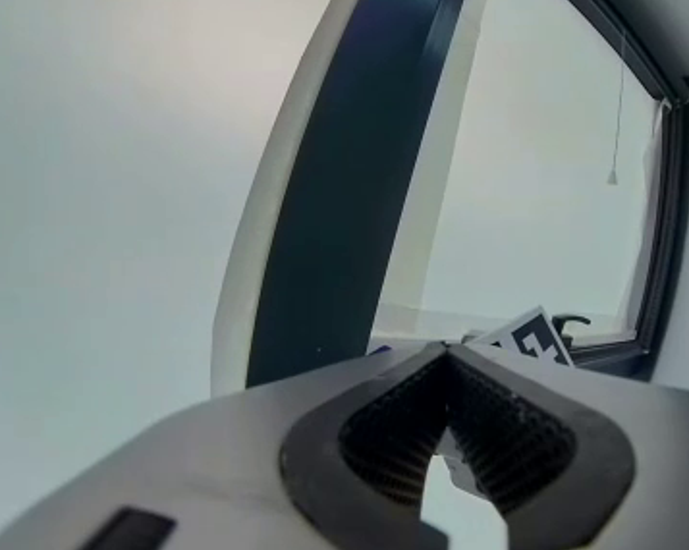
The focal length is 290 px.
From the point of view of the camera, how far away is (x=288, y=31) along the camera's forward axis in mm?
260

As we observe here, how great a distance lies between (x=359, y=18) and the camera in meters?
0.19

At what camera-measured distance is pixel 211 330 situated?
332 millimetres

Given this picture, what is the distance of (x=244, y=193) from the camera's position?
0.30 metres

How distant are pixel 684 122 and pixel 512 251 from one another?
2.488 feet

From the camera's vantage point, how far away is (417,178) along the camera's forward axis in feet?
1.17

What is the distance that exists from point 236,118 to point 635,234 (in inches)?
35.15

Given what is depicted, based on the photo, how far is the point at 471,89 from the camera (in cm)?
33.4

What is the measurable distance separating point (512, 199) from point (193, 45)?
477mm

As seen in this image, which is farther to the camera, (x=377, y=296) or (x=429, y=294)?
(x=429, y=294)

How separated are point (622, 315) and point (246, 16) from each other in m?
1.00

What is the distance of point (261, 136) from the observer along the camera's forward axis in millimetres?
289

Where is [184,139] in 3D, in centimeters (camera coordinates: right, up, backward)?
(-17.1, 12.5, -27.9)

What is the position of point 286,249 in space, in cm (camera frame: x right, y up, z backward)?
(-4.6, 1.9, -23.9)

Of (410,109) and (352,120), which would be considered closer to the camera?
(352,120)

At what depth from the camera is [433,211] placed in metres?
0.37

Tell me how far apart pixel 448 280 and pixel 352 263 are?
20.9 cm

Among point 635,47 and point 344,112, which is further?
point 635,47

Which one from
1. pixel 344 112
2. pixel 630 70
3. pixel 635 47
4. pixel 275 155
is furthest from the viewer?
pixel 630 70

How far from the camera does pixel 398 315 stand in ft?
1.32

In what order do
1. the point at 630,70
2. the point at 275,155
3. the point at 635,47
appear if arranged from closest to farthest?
the point at 275,155
the point at 635,47
the point at 630,70

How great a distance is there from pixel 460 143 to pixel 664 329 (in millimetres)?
786

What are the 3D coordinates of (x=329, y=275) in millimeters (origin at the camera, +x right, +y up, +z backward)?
(-13, 0, -252)
